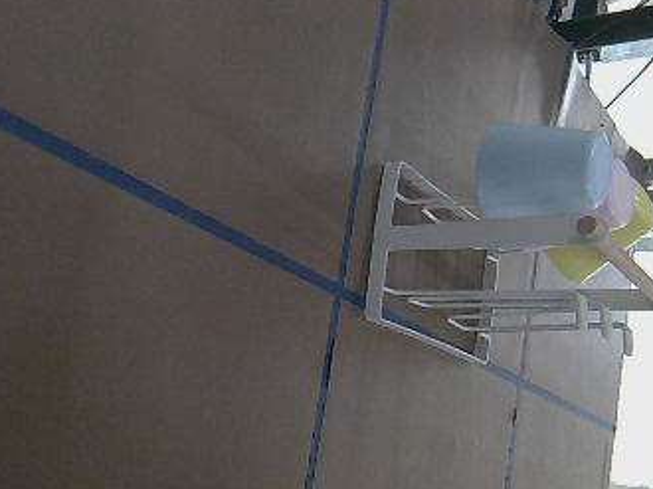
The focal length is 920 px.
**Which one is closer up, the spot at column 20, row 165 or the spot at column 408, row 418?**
the spot at column 20, row 165

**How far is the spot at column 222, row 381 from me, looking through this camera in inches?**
22.9 inches

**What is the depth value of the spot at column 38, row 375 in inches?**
17.9 inches

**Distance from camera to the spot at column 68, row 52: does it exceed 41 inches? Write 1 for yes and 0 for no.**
0

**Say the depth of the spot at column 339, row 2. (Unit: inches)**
27.8 inches

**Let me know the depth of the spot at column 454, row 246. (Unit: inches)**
28.2 inches

